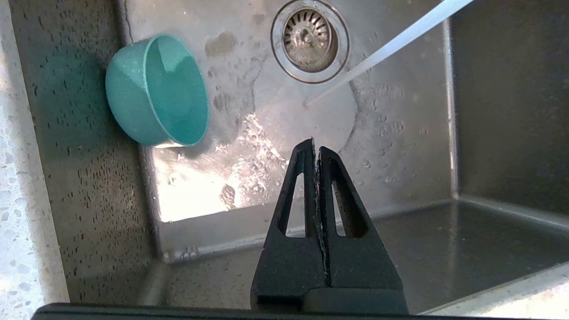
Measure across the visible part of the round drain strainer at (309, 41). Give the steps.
True span ~ 9.4 cm
Endpoints: (271, 41), (347, 41)
Span in the image = 347 - 271 = 76 px
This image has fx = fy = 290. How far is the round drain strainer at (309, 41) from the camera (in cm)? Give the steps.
Depth = focal length * true span / span in the image = 290 * 9.4 / 76 = 35.9 cm
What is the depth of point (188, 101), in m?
0.303
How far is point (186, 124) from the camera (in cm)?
29.6
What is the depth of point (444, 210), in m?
0.377
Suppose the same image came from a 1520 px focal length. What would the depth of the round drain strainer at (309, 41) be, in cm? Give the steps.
Depth = focal length * true span / span in the image = 1520 * 9.4 / 76 = 188.0 cm
